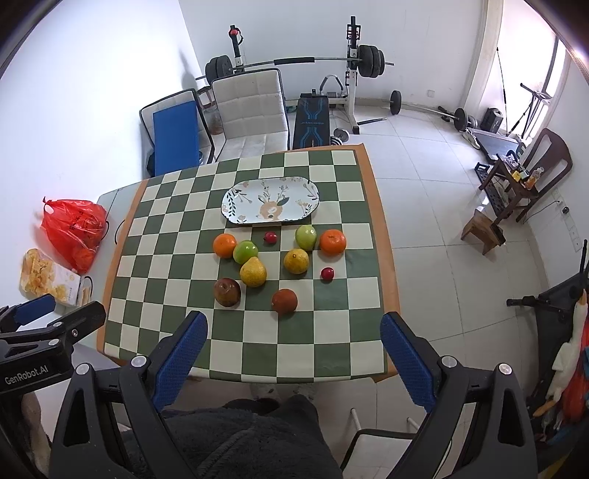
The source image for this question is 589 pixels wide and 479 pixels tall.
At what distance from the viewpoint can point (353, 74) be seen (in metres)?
1.52

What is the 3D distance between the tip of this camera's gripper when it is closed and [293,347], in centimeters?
38.3

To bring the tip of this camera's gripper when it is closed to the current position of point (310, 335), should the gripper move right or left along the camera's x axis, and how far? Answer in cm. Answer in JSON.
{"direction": "right", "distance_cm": 3.8}

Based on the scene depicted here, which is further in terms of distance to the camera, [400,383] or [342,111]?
[342,111]

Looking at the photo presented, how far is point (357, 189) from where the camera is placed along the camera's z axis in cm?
63.9

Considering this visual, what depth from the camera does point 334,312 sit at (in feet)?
1.62

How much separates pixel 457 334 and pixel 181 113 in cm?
208.5

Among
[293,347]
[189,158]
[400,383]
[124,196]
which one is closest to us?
[293,347]

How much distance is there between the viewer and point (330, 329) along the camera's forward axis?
0.48 metres

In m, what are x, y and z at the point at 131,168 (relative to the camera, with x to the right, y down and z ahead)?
(-0.963, -0.487, 1.038)

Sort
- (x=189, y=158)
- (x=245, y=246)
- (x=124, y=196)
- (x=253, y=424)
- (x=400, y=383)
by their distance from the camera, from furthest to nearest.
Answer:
1. (x=189, y=158)
2. (x=400, y=383)
3. (x=124, y=196)
4. (x=245, y=246)
5. (x=253, y=424)

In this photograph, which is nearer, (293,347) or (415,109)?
(293,347)

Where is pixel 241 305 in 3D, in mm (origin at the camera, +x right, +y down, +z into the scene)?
(-122, 132, 522)

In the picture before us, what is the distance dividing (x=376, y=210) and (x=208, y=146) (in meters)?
1.18

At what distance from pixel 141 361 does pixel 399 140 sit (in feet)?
7.46

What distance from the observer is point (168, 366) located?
7.6 cm

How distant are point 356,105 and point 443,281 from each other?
2.03 meters

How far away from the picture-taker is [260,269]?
51.0 cm

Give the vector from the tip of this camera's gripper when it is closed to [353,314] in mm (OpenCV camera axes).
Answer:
(135, 108, 358)

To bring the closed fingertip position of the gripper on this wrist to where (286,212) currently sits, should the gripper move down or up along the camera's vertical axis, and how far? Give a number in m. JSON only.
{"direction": "up", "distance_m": 0.138}

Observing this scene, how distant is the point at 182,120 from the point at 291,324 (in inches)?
48.47

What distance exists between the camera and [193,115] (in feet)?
3.38

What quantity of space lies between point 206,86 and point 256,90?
1.19 m

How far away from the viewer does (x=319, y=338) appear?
47.1 cm

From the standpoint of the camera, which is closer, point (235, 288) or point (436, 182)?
point (235, 288)

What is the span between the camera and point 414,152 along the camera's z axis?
168.9 centimetres

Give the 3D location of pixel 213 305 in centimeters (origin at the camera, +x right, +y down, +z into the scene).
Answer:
(-19.7, 13.6, 52.8)
